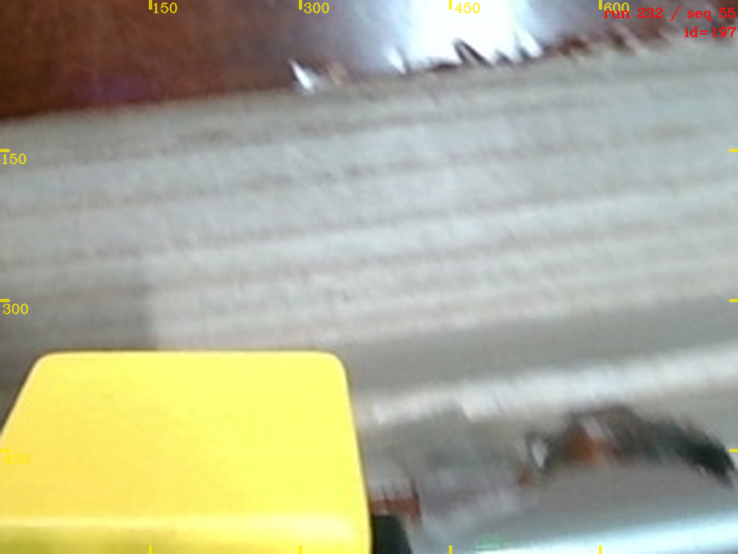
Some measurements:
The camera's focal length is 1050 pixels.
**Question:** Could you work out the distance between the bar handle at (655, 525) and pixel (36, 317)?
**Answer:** Looks like 16.1cm.

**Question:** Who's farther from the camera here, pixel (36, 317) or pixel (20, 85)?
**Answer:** pixel (36, 317)

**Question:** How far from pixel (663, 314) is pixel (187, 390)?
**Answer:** 16.3cm

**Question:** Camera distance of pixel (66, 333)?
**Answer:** It's about 26.0cm away.

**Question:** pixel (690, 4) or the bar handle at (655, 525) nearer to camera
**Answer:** Pretty sure it's pixel (690, 4).

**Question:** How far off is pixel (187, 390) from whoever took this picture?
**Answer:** Approximately 15.8cm.

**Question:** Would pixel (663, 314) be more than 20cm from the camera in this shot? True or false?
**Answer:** True

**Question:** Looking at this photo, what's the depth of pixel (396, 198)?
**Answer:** Roughly 27.0cm.

